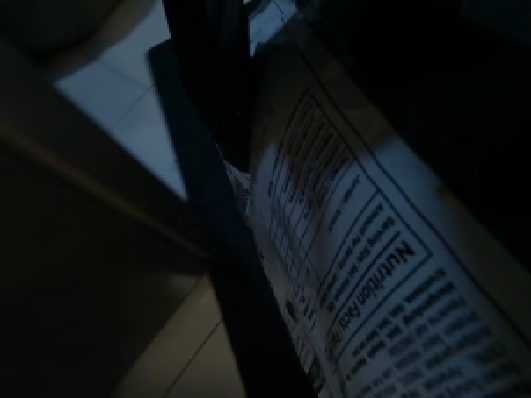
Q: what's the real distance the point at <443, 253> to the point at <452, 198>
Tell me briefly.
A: Roughly 1.1 cm.
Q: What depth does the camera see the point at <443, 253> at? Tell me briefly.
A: Approximately 6.4 cm.
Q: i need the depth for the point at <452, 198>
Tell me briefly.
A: Maybe 6.3 cm.
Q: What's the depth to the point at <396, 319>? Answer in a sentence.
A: That's 7.4 cm.
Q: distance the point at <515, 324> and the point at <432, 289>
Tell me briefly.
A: Close to 1.4 cm.
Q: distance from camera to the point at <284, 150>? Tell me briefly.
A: Close to 7.4 cm.
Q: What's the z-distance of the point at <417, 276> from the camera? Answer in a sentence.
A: It's 6.8 cm away.
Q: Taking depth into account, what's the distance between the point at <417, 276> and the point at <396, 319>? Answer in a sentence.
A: It comes to 1.2 cm.
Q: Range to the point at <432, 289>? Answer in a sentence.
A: It's 6.6 cm away.
